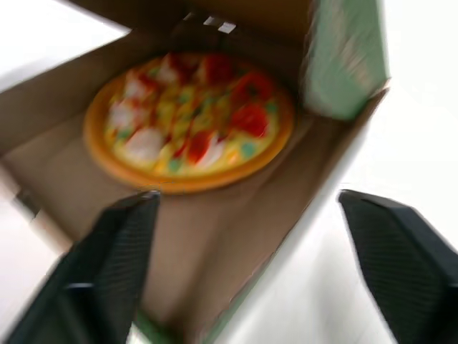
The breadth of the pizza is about 168 millimeters.
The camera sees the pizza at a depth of 222 millimeters.
